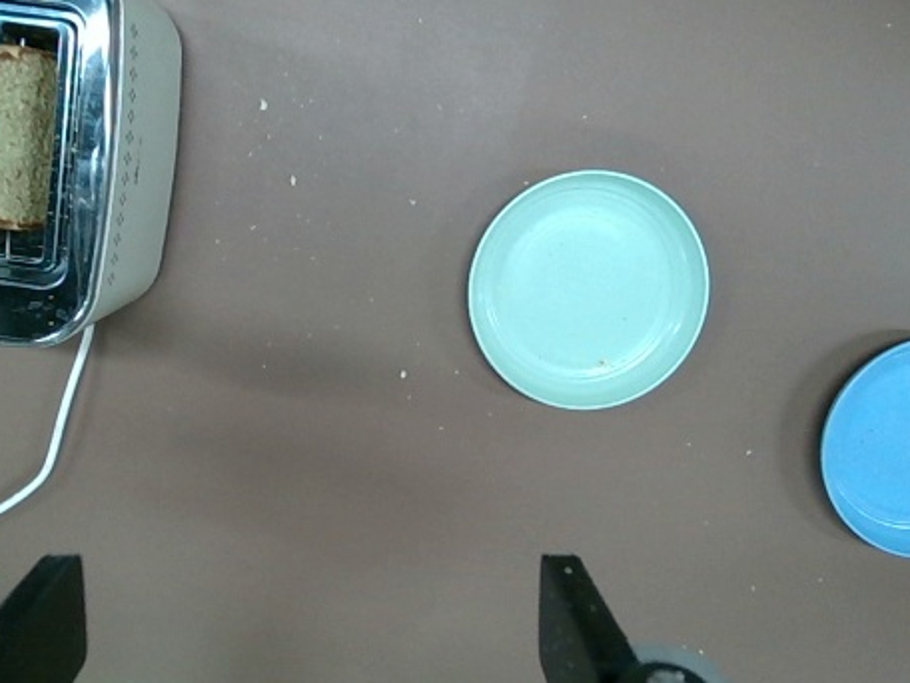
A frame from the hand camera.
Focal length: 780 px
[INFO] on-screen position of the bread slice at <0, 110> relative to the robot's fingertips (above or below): Above.
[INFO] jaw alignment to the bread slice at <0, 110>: 19.3 cm left and 13.2 cm up.
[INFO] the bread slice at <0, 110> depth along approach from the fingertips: 27.8 cm.
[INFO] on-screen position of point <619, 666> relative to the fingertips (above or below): Below.
